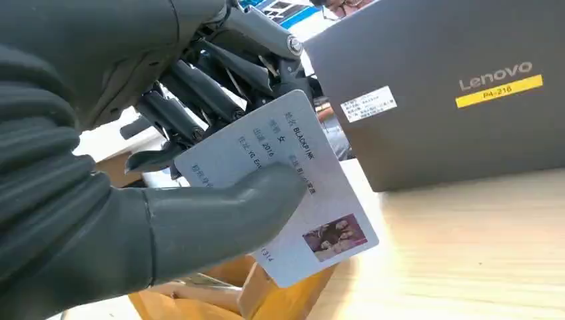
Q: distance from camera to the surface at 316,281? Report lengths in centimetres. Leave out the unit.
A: 30.7
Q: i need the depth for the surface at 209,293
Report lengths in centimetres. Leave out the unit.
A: 23.8
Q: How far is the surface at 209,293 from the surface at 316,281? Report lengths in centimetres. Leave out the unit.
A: 12.0
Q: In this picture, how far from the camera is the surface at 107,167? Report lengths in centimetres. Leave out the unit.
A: 115.2
